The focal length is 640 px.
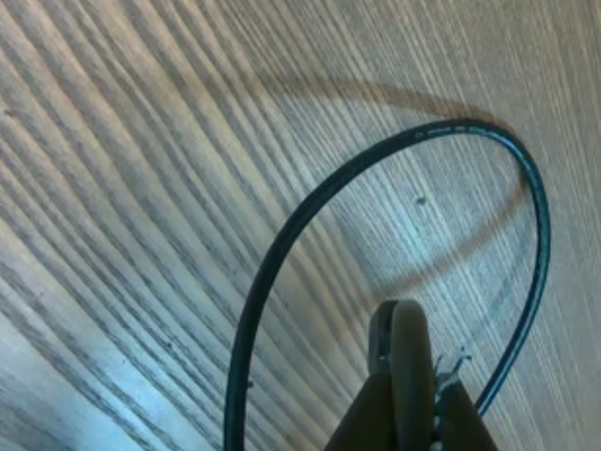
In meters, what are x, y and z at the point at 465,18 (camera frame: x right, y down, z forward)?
(0.055, -0.070, 0.203)

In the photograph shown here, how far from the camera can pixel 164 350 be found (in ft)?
0.858

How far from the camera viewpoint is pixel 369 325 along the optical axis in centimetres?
27.7

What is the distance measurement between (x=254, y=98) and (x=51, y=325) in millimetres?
109

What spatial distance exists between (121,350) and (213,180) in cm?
8.0

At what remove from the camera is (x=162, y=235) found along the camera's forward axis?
230 millimetres

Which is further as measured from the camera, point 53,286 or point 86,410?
point 86,410

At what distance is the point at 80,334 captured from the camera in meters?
0.249

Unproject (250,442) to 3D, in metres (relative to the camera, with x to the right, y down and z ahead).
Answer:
(-0.021, 0.099, 0.306)

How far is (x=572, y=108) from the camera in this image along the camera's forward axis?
23.4cm

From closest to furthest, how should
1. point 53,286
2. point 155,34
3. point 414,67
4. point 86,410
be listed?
point 155,34
point 414,67
point 53,286
point 86,410

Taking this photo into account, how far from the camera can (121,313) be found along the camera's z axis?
9.70 inches

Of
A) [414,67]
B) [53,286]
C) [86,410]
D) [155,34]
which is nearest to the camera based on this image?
[155,34]

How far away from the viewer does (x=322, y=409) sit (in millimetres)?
305

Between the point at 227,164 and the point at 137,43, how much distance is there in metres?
0.049

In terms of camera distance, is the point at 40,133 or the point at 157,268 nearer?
the point at 40,133

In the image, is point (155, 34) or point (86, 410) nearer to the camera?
point (155, 34)

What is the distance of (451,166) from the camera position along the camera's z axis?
0.239m

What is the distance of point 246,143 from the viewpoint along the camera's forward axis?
0.707 ft

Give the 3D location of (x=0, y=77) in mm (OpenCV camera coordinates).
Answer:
(-81, -42, 190)

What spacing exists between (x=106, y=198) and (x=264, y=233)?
0.178 ft

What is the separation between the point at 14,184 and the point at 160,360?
3.58 inches

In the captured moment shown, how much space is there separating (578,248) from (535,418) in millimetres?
126
